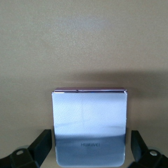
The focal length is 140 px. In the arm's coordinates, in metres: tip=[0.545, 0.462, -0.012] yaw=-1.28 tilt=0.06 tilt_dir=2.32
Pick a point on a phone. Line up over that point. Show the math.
Phone: pixel (89, 126)
Spot straight below the gripper: (92, 133)
Offset right in the picture ≈ 0.001 m
Offset up in the picture ≈ 0.024 m
Picture right, in the arm's axes = (cos(yaw), sin(yaw)) = (cos(-1.28), sin(-1.28)) = (0.287, -0.958)
Picture up, in the arm's axes = (-sin(yaw), cos(yaw)) = (0.958, 0.287)
Move = offset right × picture right + offset up × picture up = 0.001 × (0.287, -0.958) + 0.024 × (0.958, 0.287) = (0.023, 0.006) m
New position = tip + move = (0.545, 0.462) + (0.023, 0.006) = (0.568, 0.468) m
Distance to move = √(0.023² + 0.006²) = 0.024 m
Lined up before the move (within 0.02 m)? 0.024 ≥ 0.02, so no
